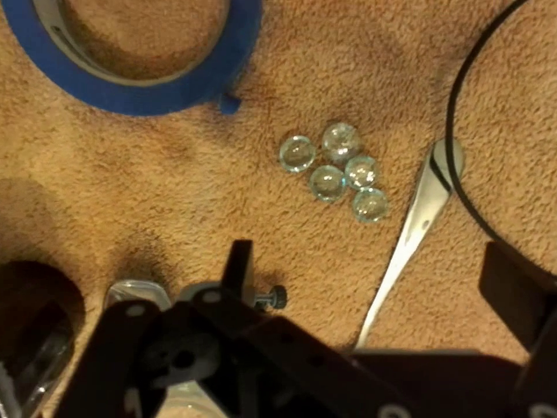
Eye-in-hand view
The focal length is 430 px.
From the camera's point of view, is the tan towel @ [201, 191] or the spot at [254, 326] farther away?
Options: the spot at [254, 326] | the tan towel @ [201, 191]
the tan towel @ [201, 191]
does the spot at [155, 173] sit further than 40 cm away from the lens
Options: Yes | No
No
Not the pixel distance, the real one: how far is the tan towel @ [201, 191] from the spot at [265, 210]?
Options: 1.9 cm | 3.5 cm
3.5 cm
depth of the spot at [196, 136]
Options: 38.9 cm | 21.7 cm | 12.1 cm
21.7 cm
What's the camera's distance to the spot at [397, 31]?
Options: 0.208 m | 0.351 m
0.208 m
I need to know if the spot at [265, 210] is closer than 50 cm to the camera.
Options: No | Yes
Yes
